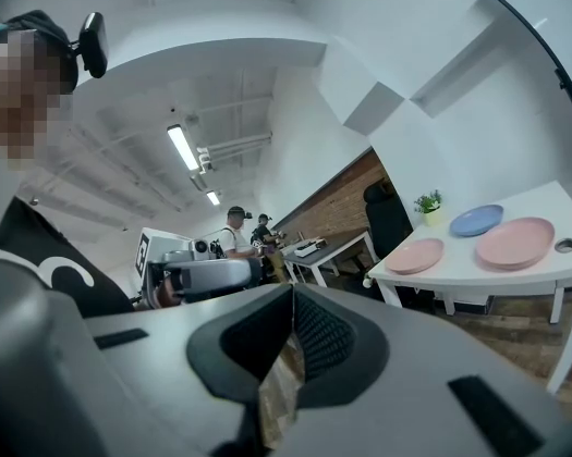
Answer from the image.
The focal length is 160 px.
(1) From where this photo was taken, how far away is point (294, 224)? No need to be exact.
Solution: 13 ft
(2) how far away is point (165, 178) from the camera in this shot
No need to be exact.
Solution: 11 ft
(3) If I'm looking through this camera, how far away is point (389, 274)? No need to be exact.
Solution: 2 ft
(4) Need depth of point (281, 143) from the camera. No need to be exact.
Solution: 8 ft
